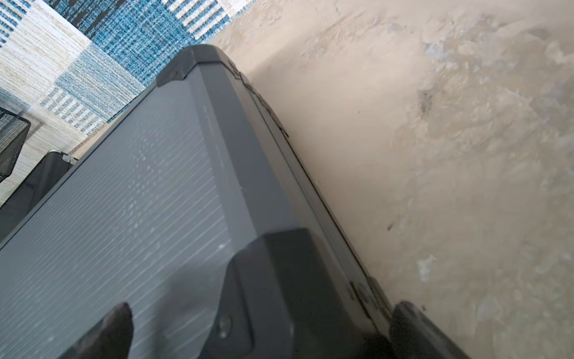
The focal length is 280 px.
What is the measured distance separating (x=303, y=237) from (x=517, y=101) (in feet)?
0.502

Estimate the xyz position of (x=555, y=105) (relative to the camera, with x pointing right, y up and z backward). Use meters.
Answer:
(0.137, 0.036, -0.158)

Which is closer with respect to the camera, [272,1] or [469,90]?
[469,90]

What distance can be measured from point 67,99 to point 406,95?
60.6 centimetres

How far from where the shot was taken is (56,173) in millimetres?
405

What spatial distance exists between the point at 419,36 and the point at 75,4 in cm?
47.9

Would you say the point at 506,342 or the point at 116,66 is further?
the point at 116,66

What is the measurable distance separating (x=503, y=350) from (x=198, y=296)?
13.0cm

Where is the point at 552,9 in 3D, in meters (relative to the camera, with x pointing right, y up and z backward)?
(0.155, 0.094, -0.177)

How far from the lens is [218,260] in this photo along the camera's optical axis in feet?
0.394

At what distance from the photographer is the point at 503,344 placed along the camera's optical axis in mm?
135

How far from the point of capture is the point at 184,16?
0.427 metres

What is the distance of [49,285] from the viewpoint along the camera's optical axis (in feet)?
0.567

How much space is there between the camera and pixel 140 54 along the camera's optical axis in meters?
0.465

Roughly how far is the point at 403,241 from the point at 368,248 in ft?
0.064

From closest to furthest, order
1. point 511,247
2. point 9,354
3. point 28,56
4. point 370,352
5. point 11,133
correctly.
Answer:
point 370,352, point 511,247, point 9,354, point 28,56, point 11,133

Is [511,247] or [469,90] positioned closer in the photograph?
[511,247]

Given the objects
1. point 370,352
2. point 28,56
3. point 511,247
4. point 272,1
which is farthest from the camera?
point 28,56

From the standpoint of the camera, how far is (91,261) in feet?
0.529

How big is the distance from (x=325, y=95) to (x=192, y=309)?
0.618 feet

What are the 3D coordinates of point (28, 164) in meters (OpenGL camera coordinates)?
(-0.625, 0.033, -0.636)

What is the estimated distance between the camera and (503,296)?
0.461 ft

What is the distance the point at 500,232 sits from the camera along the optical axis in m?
0.149
